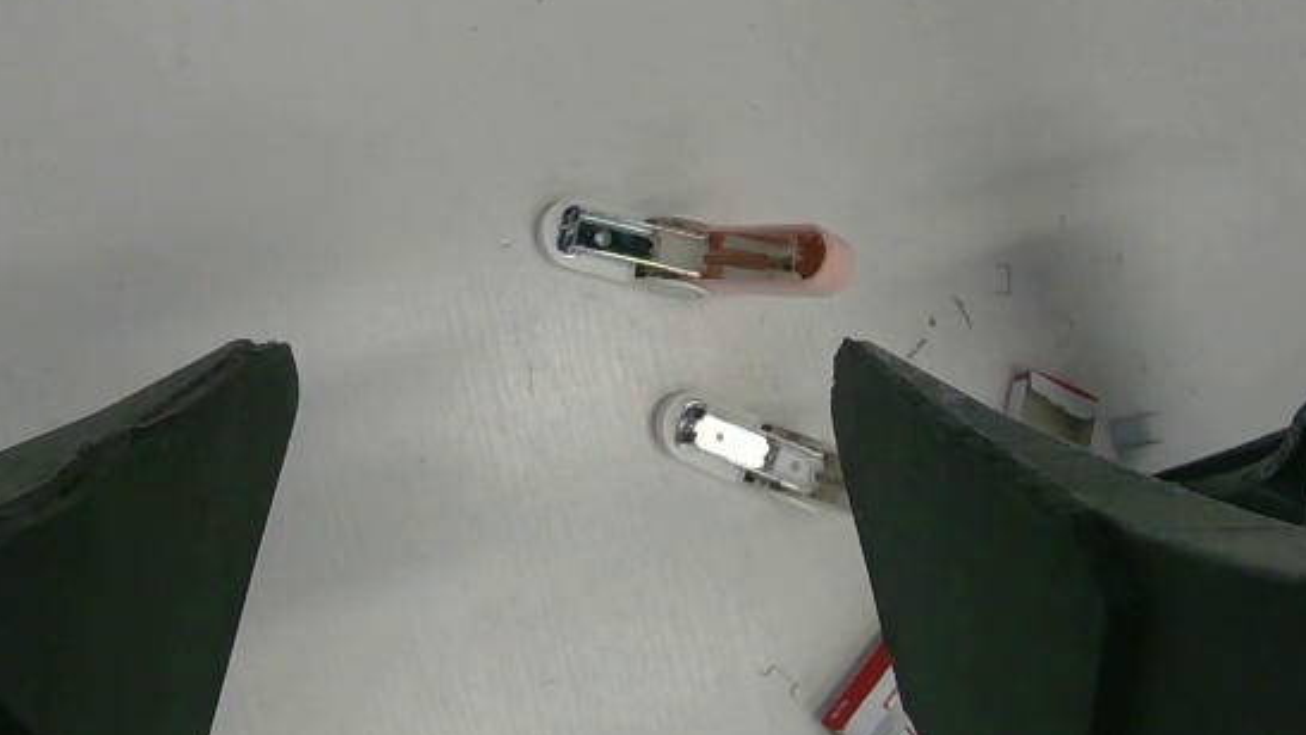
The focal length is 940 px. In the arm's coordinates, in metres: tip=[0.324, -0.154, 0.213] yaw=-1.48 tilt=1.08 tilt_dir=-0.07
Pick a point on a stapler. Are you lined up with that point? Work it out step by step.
Stapler: at (698, 246)
Spot straight below the gripper: (406, 388)
Gap right in the image ≈ 0.102 m
Gap up in the image ≈ 0.052 m
Image right, in the arm's axes = (cos(yaw), sin(yaw)) = (cos(-1.48), sin(-1.48)) = (0.091, -0.996)
Image up, in the arm's axes = (-sin(yaw), cos(yaw)) = (0.996, 0.091)
Move = gap right · image right + gap up · image up = 0.102 · (0.091, -0.996) + 0.052 · (0.996, 0.091) = (0.061, -0.097) m
Goal = tip + move = (0.324, -0.154) + (0.061, -0.097) = (0.385, -0.251) m
Length of the move = √(0.061² + (-0.097)²) = 0.115 m
Lined up (within 0.02 m)? 0.115 ≥ 0.02, so no
